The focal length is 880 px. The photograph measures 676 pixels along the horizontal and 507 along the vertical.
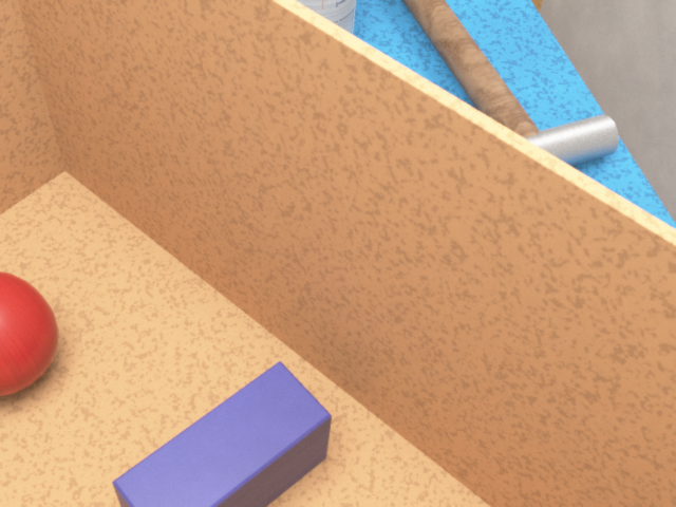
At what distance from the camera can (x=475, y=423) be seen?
15.06 inches

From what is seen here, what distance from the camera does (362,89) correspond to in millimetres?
295

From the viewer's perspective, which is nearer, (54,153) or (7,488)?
(7,488)

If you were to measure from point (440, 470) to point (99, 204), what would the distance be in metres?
0.250

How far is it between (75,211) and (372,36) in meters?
0.250

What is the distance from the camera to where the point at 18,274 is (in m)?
0.484

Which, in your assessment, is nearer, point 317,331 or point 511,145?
point 511,145

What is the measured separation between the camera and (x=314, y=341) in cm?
44.2

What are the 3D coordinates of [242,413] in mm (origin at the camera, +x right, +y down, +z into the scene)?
(-42, 71, 389)

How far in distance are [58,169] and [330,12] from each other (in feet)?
0.648

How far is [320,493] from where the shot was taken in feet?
1.380

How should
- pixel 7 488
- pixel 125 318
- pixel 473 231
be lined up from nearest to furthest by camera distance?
pixel 473 231
pixel 7 488
pixel 125 318

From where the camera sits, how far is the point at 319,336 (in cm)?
43.4

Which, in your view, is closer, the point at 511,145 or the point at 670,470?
the point at 511,145

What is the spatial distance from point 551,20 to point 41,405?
859 millimetres

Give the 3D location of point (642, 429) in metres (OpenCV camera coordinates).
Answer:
(0.107, 0.061, 0.306)

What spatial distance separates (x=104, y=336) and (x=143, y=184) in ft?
0.273

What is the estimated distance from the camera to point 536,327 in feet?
1.023

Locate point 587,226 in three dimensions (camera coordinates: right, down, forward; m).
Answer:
(0.075, -0.008, 0.264)

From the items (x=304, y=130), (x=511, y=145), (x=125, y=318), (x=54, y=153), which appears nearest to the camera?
(x=511, y=145)

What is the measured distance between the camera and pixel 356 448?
1.430ft

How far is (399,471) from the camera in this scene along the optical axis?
430 mm

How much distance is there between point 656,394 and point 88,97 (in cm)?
30.6
